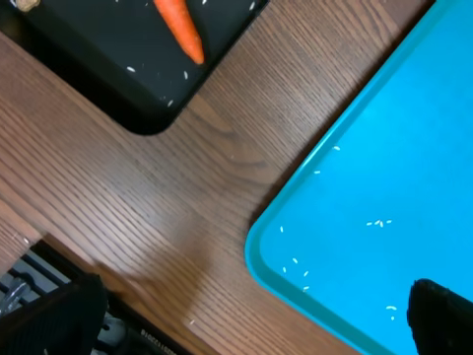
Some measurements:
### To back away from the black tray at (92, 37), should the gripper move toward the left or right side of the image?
right

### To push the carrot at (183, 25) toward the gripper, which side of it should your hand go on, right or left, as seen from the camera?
left

